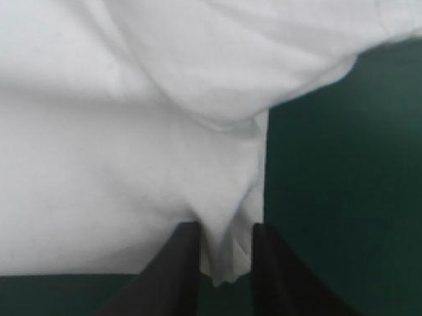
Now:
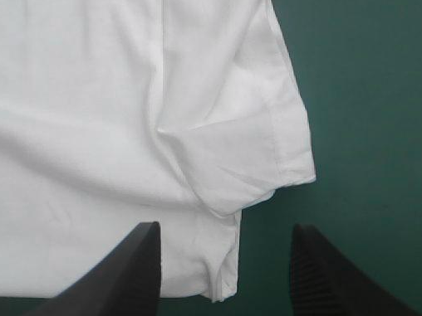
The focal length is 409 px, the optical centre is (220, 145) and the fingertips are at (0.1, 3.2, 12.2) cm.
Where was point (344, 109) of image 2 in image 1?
out of view
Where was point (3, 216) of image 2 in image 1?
out of view
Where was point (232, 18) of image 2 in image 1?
out of view
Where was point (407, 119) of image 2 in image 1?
out of view
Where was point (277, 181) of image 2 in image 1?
[369, 28]
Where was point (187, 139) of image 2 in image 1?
out of view
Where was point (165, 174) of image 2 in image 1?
[81, 34]
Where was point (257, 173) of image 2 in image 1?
[311, 10]
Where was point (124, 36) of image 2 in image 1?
out of view
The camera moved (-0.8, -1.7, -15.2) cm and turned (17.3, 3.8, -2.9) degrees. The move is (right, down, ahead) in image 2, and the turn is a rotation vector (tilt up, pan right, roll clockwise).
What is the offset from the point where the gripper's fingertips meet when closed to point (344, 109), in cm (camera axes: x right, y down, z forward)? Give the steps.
Match in image 1: out of view, so can't triangulate
Estimated depth ~ 26.6 cm
Right of the camera = (x - centre x) * depth / focal length = (344 - 220) * 26.6 / 409 = 8.1 cm
Down from the camera = (y - centre y) * depth / focal length = (109 - 145) * 26.6 / 409 = -2.3 cm
Offset = (right, down, depth) - fingertips = (8.1, -2.3, 26.6) - (0.1, 3.2, 12.2) = (8.0, -5.5, 14.4) cm
Between the fingers? no
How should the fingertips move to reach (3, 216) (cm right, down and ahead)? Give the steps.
Match in image 1: out of view, so can't triangulate
Estimated depth ~ 28.4 cm
Right of the camera ~ -14.9 cm
Down from the camera ~ 4.9 cm
Offset = (right, down, depth) - fingertips = (-14.9, 4.9, 28.4) - (0.1, 3.2, 12.2) = (-15.0, 1.7, 16.2) cm
Between the fingers? no
